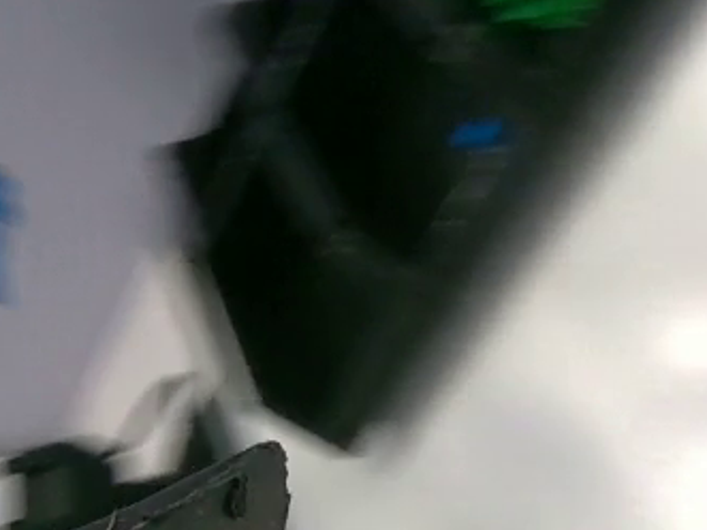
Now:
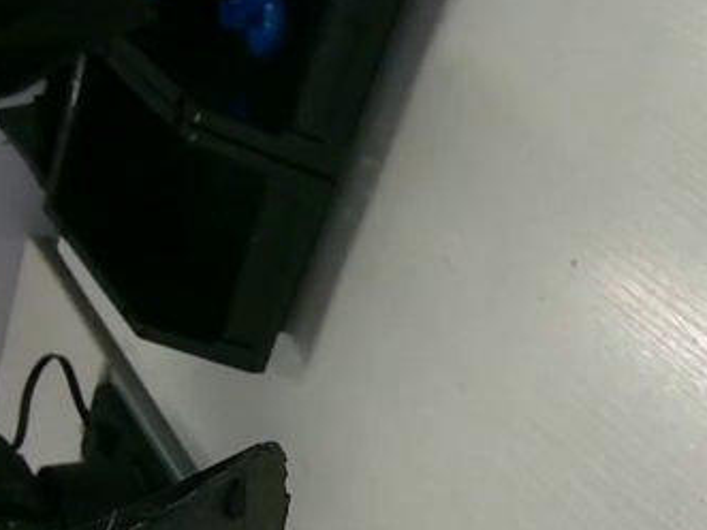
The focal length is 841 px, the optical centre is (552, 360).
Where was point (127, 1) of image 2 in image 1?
moved
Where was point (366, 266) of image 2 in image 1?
[455, 383]
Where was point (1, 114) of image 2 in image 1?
[155, 140]
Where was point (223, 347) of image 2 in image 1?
[312, 424]
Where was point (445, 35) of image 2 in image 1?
[572, 202]
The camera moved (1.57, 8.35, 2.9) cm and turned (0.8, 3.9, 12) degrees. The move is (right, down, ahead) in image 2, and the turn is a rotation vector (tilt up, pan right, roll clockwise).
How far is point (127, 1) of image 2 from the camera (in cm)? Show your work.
Match in image 1: it moved, so can't triangulate
Depth ~ 36.4 cm
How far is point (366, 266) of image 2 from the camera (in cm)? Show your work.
Match in image 1: (455, 383)
Lens distortion: small
Without the rotation = (455, 383) rotated by (-0.8, -3.9, -12) degrees = (405, 421)
Shift in y = 421 - 266 = 155 px
Pixels from centre = 421 - 360 = 61 px
Depth = (focal length * move down - pixels from centre * move ahead) / shift = (841 * 8.35 - 61 * 2.9) / 155 = (7022.35 - 176.9) / 155 = 6845.45 / 155 = 44.2 cm
